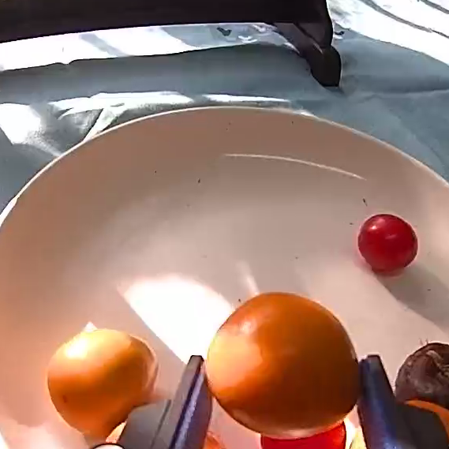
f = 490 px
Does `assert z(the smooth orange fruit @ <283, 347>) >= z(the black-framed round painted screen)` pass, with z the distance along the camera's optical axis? no
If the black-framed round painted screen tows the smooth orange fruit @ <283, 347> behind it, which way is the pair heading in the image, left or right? left
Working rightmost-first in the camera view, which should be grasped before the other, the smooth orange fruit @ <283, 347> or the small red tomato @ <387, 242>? the small red tomato
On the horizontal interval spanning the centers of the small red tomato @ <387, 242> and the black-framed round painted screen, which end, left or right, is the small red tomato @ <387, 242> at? right
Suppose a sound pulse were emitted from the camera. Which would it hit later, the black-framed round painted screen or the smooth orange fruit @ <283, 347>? the black-framed round painted screen
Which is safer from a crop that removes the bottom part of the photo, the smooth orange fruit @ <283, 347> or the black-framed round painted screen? the black-framed round painted screen
